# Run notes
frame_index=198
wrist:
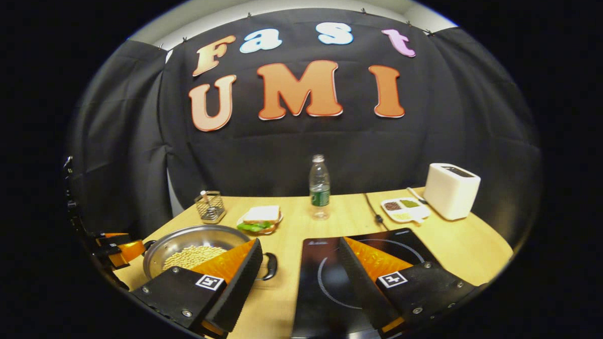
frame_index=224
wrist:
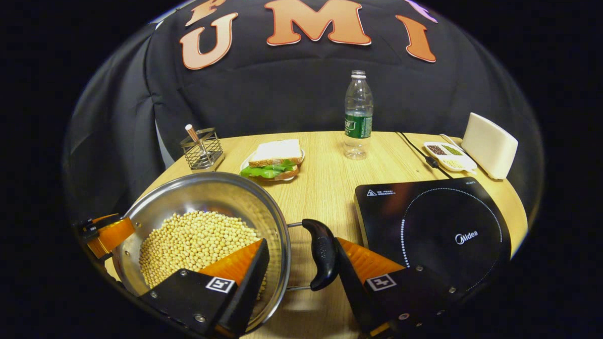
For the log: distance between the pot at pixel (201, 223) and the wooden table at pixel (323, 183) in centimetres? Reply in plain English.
It's about 24.6 cm.
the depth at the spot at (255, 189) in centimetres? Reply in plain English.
The camera is 20.1 cm from the spot at (255, 189).
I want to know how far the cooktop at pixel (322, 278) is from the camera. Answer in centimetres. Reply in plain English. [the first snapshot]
The depth is 22.5 cm.
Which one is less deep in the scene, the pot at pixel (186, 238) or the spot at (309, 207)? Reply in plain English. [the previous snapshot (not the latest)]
I'd say the pot at pixel (186, 238).
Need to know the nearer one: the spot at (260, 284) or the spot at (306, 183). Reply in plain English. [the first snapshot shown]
The spot at (260, 284), by the look of it.
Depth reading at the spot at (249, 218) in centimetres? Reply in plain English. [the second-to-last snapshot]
It's roughly 46.7 cm from the lens.
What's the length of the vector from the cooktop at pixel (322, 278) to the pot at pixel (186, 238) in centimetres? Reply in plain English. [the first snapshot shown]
Around 38.6 cm.
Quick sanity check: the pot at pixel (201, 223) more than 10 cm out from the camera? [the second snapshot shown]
Yes
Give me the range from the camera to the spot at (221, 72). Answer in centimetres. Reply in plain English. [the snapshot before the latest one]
It's roughly 60.7 cm from the lens.
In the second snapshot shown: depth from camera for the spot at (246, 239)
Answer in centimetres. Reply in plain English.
Depth: 19.9 cm.
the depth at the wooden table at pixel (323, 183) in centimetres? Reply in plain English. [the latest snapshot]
Somewhere near 31.8 cm.
